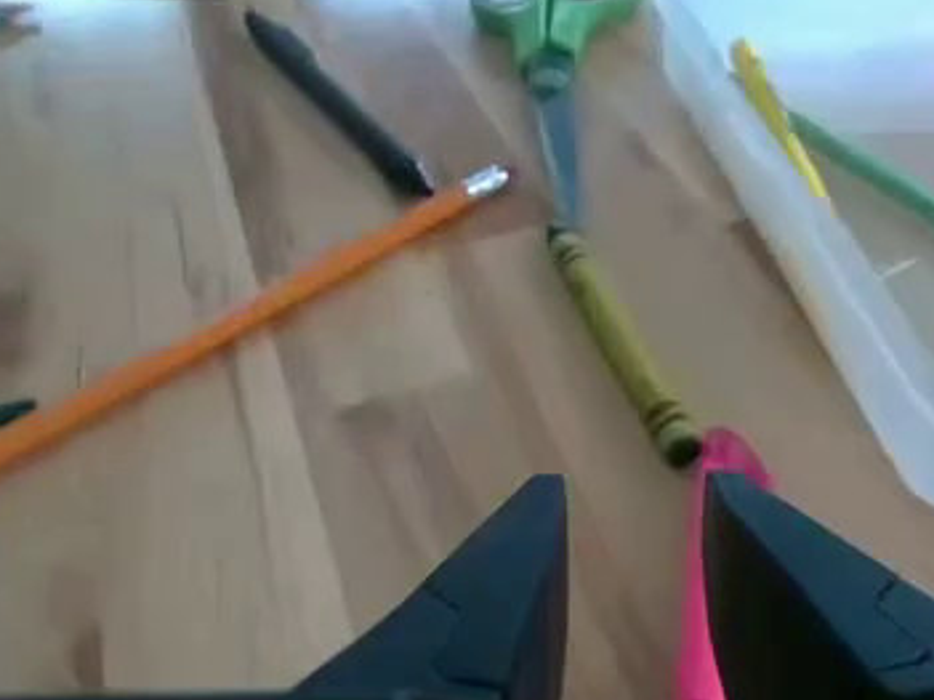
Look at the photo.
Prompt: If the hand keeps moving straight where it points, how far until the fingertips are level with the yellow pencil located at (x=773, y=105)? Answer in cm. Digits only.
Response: 18.6

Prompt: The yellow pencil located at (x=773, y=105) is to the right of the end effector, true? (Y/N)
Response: Y

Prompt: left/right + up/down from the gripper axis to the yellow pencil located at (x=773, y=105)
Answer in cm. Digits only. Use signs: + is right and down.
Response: (5.9, -3.5)

